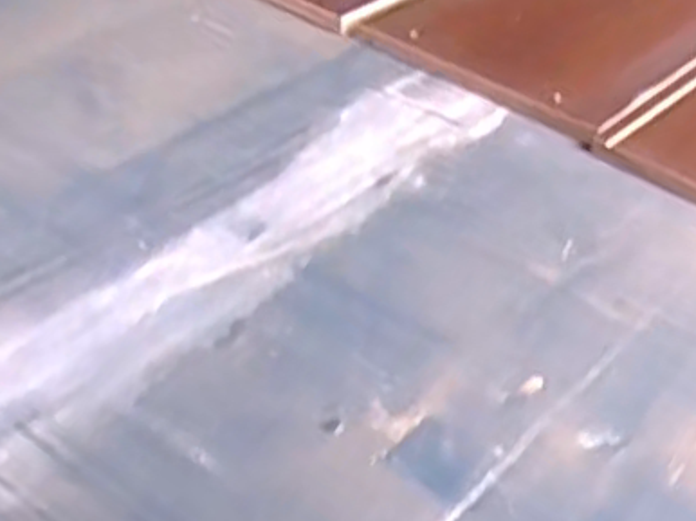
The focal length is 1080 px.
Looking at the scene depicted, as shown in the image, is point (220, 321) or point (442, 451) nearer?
point (442, 451)

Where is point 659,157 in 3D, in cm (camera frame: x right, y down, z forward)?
(30.1, -10.0, 102.4)

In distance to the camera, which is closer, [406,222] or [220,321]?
[220,321]

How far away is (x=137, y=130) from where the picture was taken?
1075mm

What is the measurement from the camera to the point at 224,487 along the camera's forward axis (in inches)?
29.39

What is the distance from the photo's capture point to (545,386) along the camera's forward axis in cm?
80.7

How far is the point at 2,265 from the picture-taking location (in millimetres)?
927

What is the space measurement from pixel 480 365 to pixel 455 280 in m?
0.10

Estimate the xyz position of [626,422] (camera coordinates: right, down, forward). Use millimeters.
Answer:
(204, 119, 774)

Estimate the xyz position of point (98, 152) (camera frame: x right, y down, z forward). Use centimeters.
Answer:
(-22.5, -9.9, 104.7)

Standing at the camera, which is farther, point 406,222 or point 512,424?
point 406,222

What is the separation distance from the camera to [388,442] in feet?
2.52

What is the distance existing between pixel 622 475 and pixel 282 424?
244 mm

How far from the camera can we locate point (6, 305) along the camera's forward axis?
0.89 meters

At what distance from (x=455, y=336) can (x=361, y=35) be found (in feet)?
1.65

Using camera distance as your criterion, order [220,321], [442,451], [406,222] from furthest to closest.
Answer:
1. [406,222]
2. [220,321]
3. [442,451]

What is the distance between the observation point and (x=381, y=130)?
108.8cm

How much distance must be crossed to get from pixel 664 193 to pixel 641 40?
28.8cm

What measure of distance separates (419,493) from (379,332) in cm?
16.4

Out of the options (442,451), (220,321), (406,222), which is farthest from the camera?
(406,222)

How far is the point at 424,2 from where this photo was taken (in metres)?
1.31

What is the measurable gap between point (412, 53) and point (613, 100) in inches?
9.23

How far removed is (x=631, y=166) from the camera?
1.02 m
